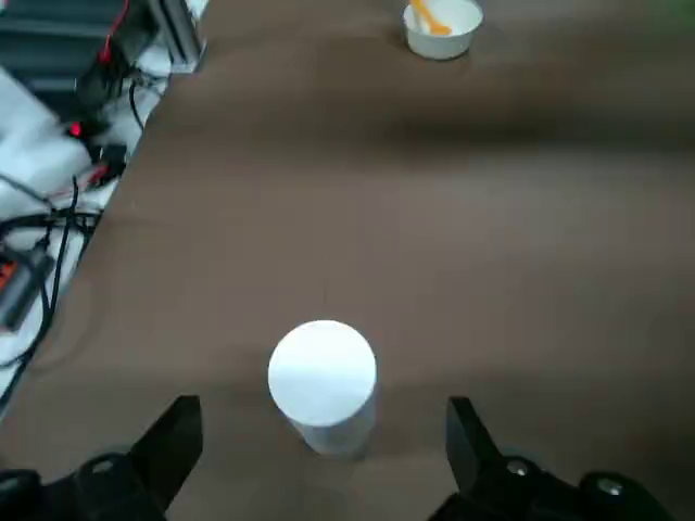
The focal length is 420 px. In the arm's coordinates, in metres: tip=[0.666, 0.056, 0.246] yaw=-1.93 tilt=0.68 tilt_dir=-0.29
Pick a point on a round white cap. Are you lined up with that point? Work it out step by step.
Round white cap: at (321, 368)
Spot straight below the gripper: (347, 445)
Gap right in the picture ≈ -0.011 m
Gap up in the picture ≈ 0.034 m
Picture right, in the arm's axes = (cos(yaw), sin(yaw)) = (cos(-1.93), sin(-1.93)) = (-0.352, -0.936)
Picture up, in the arm's axes = (-sin(yaw), cos(yaw)) = (0.936, -0.352)
Move = gap right × picture right + gap up × picture up = -0.011 × (-0.352, -0.936) + 0.034 × (0.936, -0.352) = (0.036, -0.002) m
New position = tip + move = (0.666, 0.056) + (0.036, -0.002) = (0.702, 0.054) m
Length of the move = √(0.036² + (-0.002)²) = 0.036 m
Lined up (within 0.02 m)? 0.036 ≥ 0.02, so no
